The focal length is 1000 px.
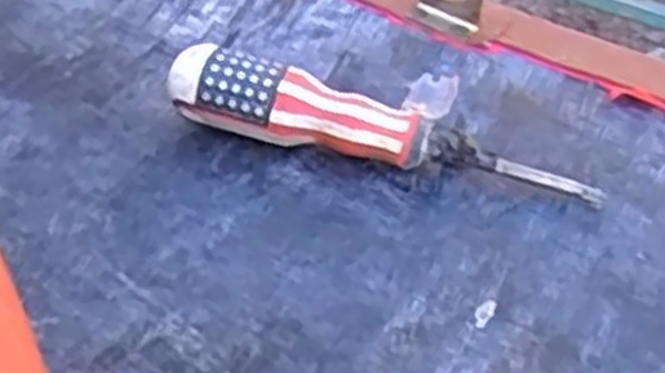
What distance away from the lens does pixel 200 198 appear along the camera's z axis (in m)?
0.433

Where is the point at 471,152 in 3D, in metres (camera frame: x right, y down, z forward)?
(0.061, -0.015, 0.432)

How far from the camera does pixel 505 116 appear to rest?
470 millimetres

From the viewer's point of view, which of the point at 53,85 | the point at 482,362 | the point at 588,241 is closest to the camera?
the point at 482,362

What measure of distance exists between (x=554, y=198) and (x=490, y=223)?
0.032 meters

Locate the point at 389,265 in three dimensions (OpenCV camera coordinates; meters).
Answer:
(0.023, 0.032, 0.406)

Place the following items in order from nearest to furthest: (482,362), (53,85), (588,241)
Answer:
(482,362) → (588,241) → (53,85)

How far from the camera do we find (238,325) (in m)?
0.385

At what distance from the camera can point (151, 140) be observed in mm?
461

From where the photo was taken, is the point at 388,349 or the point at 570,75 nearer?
the point at 388,349

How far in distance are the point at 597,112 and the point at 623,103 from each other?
15 millimetres

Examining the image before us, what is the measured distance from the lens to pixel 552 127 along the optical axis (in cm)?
46.5

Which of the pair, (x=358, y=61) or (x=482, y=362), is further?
(x=358, y=61)

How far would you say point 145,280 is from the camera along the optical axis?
0.402 metres

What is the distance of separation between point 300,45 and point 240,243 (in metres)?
0.138

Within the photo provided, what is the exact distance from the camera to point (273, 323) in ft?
1.266

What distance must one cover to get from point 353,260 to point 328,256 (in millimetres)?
10

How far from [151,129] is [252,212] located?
0.235 ft

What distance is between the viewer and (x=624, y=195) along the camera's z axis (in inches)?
17.04

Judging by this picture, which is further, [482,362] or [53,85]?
[53,85]

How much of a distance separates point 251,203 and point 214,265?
35 mm

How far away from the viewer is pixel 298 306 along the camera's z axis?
39.2 cm

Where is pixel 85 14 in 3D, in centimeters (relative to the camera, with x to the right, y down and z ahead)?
(-12.5, -8.8, 52.6)
